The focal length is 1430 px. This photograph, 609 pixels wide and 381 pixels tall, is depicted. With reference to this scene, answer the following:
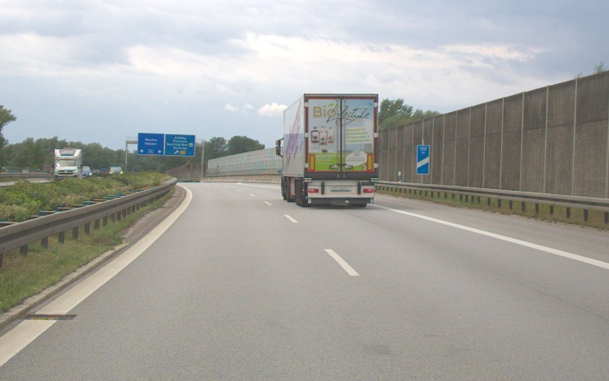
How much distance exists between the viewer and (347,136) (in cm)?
4871

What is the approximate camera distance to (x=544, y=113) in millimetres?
51367

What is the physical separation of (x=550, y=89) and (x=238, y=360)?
40.4 meters

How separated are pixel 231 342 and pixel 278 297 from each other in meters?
4.31

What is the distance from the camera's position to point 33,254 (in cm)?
1970

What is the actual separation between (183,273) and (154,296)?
3446 mm

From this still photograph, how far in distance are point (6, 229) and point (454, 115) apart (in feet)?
188

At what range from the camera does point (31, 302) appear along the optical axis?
14.7m

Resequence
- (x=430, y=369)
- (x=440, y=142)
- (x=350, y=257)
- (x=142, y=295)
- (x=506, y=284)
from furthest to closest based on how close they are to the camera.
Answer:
(x=440, y=142) > (x=350, y=257) > (x=506, y=284) > (x=142, y=295) > (x=430, y=369)

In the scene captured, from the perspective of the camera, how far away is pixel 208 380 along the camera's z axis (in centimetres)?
1012

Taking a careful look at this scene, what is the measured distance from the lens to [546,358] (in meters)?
11.4

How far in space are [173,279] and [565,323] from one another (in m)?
6.57

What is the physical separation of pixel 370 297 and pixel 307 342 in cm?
422

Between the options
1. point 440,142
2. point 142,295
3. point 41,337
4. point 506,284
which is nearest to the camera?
point 41,337

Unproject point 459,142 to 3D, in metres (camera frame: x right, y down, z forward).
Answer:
(7.77, -2.39, 71.87)

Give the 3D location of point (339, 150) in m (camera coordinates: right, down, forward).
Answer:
(1.18, -1.36, 48.68)

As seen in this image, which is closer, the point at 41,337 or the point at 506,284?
the point at 41,337

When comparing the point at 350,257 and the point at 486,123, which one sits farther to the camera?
the point at 486,123

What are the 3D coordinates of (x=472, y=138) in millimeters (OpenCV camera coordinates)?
(7952, -2445, 67482)

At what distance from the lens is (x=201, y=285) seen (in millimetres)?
17972

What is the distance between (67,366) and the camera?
10.7 m

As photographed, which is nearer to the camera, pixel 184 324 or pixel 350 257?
pixel 184 324

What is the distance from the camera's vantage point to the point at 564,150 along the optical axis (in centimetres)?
4791
